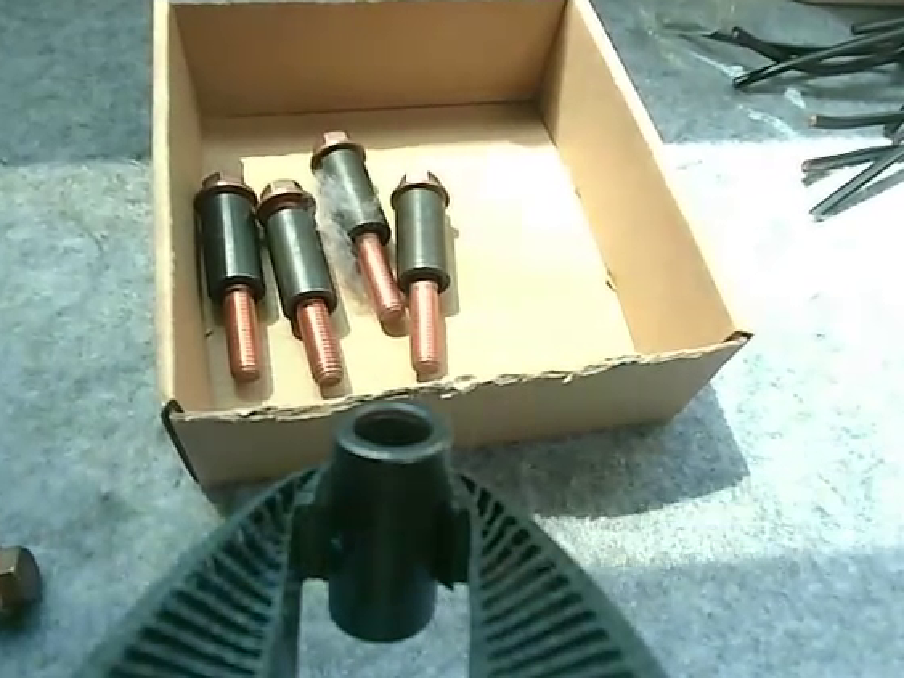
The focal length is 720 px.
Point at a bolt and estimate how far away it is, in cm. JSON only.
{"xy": [0, 585], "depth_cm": 17.6}
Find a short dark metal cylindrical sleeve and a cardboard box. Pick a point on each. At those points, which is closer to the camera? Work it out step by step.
Short dark metal cylindrical sleeve: pixel (230, 243), depth: about 23.0 cm
Cardboard box: pixel (590, 320), depth: about 25.3 cm
Depths: 23.0 < 25.3
Closer: short dark metal cylindrical sleeve
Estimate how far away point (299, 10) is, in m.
0.251
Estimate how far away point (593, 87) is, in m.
0.261
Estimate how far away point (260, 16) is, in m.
0.250
